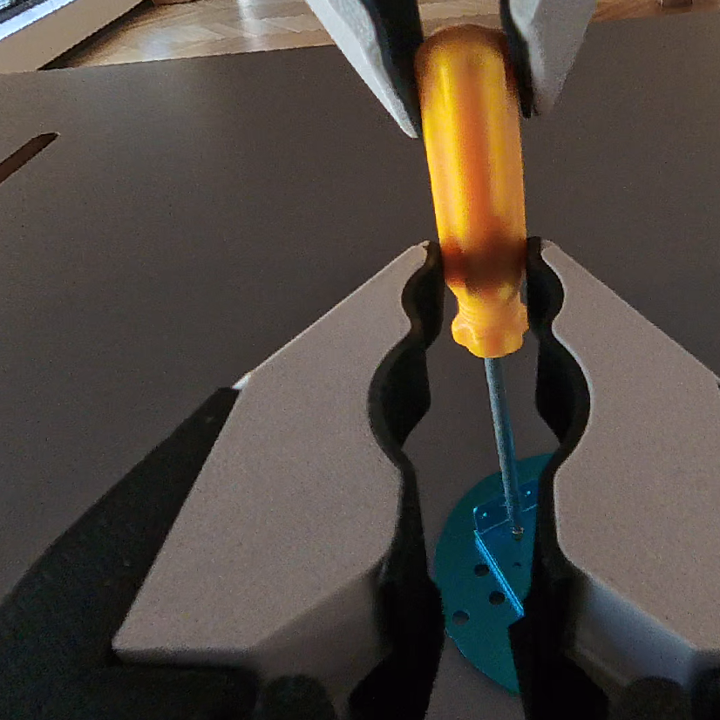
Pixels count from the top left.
**Question:** how far pixel (553, 358) from pixel (281, 165)
(in mm)
**Answer:** roughly 377 mm

**Question:** What depth would a depth sensor at the camera report for pixel (373, 225) in mm?
**Answer:** It's roughly 369 mm from the lens.

**Question:** How far is pixel (615, 404) to pixel (628, 524) in mm?
**Answer:** About 20 mm apart.

**Question:** Can you tell how much farther the camera is from pixel (281, 165) than from pixel (628, 524) in mm?
**Answer:** By about 378 mm.

